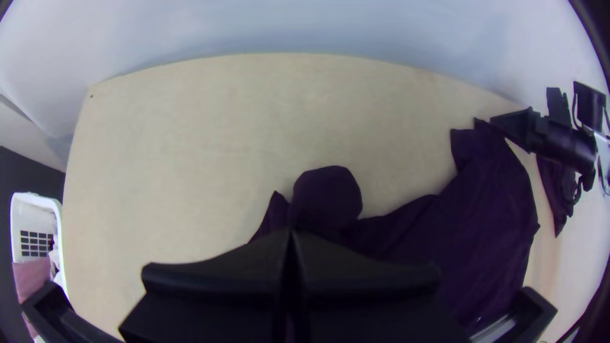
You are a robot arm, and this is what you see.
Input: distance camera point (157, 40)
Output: 22.7 centimetres
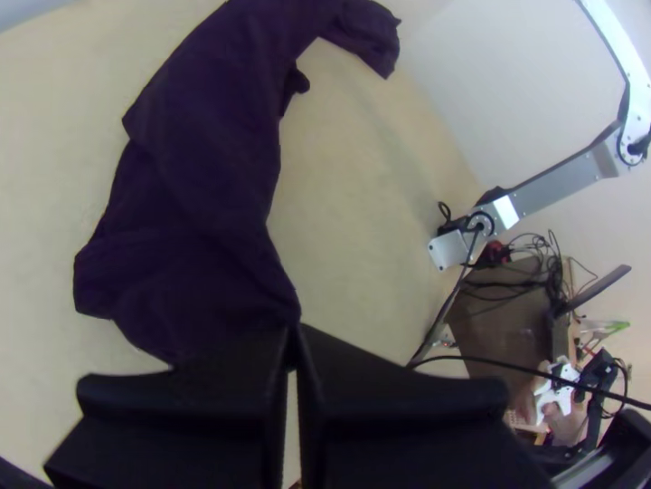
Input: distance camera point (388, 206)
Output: 47.3 centimetres
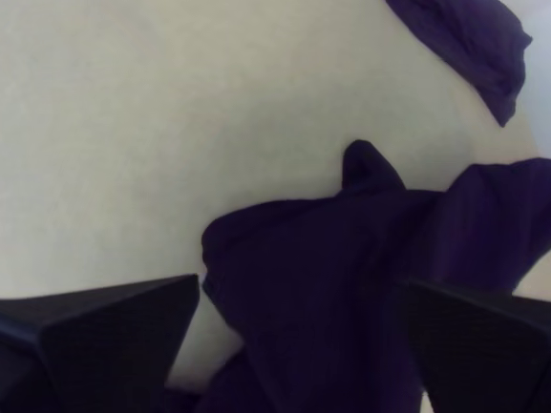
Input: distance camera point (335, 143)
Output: 28.7 centimetres
